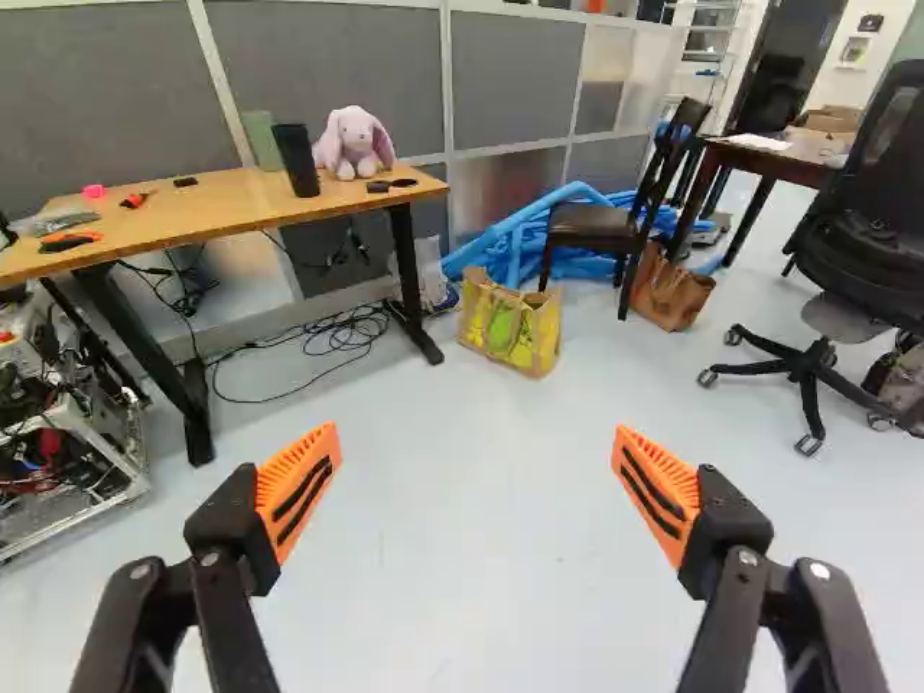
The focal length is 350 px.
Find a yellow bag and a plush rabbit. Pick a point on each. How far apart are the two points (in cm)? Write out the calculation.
Yellow bag: at (508, 327), depth ≈ 146.1 cm
Plush rabbit: at (352, 142), depth ≈ 104.8 cm
Gap across the image ≈ 73.0 cm
Depth gap = 146.1 − 104.8 = 41.3 cm
Total distance = √(gap across the image² + depth gap²) = √(73.0² + 41.3²) = 83.9 cm
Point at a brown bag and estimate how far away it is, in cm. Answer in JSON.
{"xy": [670, 288], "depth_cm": 163.0}
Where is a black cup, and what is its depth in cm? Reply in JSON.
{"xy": [296, 159], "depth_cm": 91.7}
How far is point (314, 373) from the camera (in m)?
1.461
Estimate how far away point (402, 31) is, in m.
1.305
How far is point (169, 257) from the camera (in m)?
1.180
